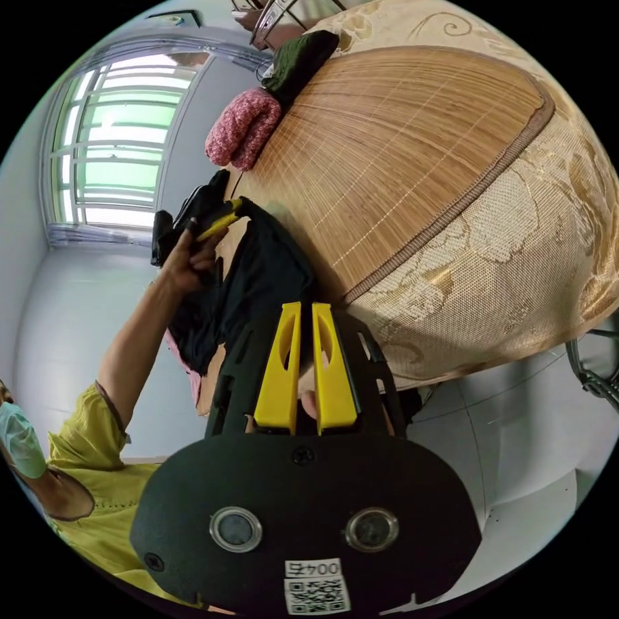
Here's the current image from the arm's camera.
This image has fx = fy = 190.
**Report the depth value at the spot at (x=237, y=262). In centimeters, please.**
It's 52.1 cm away.

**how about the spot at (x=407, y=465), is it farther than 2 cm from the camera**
Yes

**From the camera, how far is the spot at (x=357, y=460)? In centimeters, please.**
Somewhere near 4.2 cm.

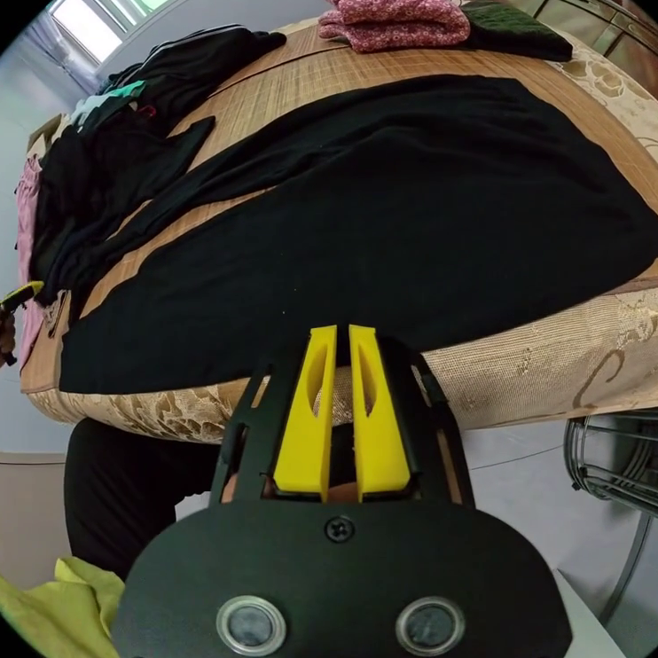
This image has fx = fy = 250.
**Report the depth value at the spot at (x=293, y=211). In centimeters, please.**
It's 25.2 cm away.

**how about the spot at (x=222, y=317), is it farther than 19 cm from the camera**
Yes

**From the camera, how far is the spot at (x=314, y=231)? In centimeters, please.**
Somewhere near 23.6 cm.

